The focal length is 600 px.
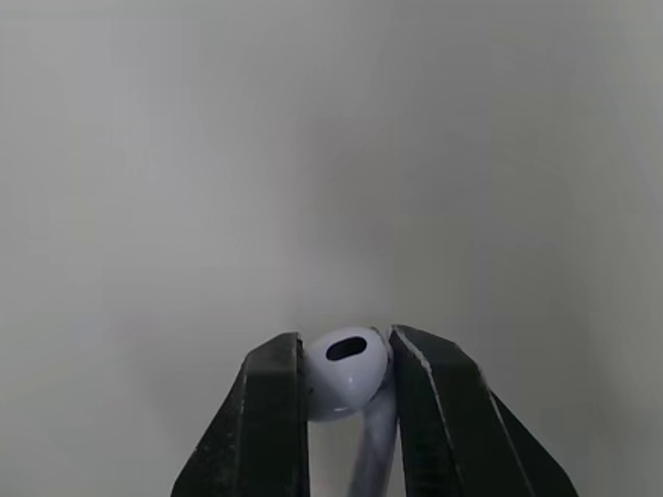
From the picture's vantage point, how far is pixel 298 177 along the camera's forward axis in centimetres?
10.3

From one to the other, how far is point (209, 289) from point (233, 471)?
4.9 centimetres

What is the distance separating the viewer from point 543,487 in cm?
6.4

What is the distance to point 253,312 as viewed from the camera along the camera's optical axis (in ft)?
0.36

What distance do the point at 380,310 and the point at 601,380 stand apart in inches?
1.53

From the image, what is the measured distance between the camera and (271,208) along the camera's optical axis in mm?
105

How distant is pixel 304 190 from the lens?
0.10m

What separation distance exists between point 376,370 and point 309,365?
1.0 centimetres

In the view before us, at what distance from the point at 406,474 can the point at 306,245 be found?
0.141ft

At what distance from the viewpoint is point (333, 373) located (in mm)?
90

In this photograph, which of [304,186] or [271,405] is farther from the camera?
[304,186]

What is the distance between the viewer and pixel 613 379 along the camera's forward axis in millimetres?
101

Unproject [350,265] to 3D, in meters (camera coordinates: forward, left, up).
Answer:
(0.105, -0.003, -0.003)

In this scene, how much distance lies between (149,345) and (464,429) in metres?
0.07

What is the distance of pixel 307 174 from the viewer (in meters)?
0.10

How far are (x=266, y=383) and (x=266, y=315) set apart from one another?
0.03m

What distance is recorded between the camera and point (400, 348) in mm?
91

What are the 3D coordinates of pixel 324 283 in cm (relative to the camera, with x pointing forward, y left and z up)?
(10.7, 0.1, -0.6)

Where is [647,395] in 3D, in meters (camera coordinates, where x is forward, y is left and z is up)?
(0.101, -0.053, -0.025)
